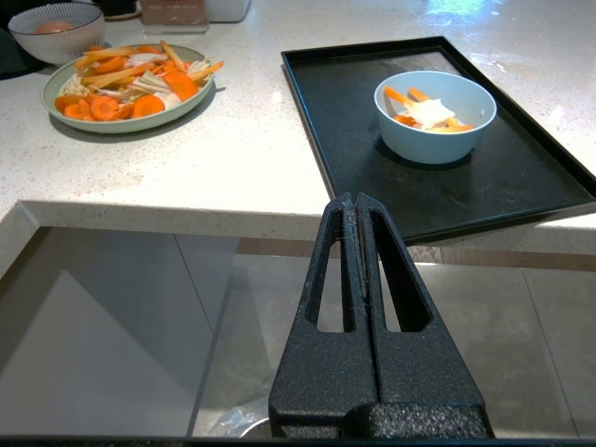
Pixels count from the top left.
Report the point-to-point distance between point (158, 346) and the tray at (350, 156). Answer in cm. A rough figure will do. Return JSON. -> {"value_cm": 53}
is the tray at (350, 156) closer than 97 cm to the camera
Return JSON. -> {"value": true}
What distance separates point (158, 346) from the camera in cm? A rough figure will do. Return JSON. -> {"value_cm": 74}
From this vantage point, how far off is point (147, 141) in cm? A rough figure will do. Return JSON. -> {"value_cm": 46}
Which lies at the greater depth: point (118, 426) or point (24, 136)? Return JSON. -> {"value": "point (118, 426)"}
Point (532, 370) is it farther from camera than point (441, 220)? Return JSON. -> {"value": true}
